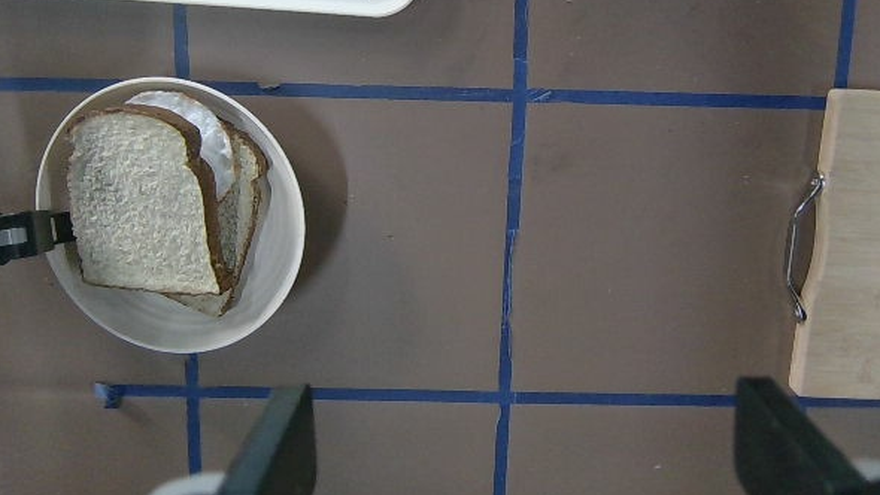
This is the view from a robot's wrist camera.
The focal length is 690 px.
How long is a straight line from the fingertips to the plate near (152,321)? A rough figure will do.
17 inches.

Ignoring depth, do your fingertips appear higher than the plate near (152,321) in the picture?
No.

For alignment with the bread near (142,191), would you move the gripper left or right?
Left.

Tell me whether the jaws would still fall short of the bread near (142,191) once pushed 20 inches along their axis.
No.

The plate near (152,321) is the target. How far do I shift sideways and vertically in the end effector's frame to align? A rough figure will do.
10 inches left and 4 inches down.

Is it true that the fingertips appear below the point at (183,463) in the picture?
No.

